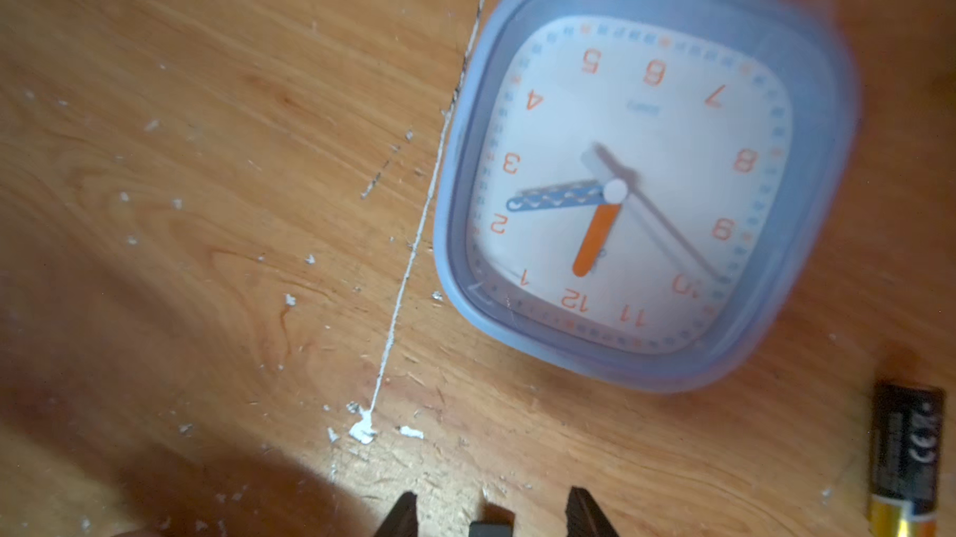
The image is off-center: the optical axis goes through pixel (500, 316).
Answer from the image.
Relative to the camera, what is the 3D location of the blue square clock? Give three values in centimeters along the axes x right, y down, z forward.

4.0, -3.1, 9.7

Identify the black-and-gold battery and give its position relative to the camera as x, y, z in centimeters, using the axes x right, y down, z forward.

13.2, 4.7, 11.5

